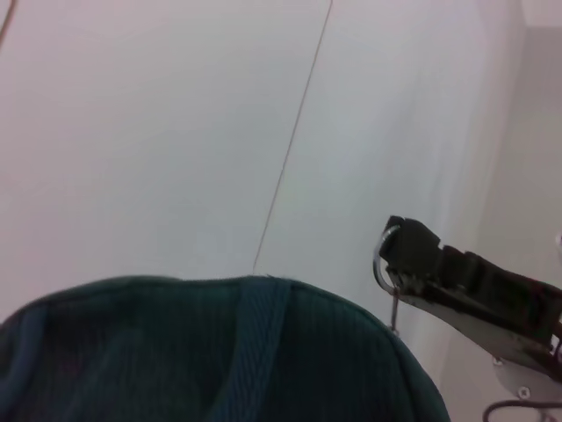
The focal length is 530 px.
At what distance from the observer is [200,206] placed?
54.7 cm

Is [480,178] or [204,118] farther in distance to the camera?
[480,178]

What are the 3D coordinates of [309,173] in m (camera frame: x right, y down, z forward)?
(0.044, -0.051, 0.685)

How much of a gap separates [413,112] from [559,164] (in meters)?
0.566

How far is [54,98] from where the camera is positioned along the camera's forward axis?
405mm

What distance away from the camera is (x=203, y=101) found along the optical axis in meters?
0.520

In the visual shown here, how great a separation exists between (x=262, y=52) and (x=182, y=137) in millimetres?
138

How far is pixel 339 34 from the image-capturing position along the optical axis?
2.204 feet

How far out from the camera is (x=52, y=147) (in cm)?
41.1

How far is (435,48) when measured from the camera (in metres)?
0.893

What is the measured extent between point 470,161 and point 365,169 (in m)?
0.440

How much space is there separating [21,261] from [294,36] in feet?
1.228

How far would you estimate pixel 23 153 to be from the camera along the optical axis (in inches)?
15.56

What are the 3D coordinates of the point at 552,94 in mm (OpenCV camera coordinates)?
(648, -277, 1263)

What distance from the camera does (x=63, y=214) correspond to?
0.430 meters

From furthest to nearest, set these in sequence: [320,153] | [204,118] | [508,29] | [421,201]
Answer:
[508,29], [421,201], [320,153], [204,118]

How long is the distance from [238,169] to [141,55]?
6.56 inches

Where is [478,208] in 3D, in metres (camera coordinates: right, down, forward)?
(0.468, -0.010, 1.244)

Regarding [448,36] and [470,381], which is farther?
[470,381]

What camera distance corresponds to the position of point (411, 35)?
0.818m

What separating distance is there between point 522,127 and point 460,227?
0.308m

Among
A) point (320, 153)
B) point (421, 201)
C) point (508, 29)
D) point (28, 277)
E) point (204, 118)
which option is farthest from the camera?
point (508, 29)

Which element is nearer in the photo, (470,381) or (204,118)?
(204,118)
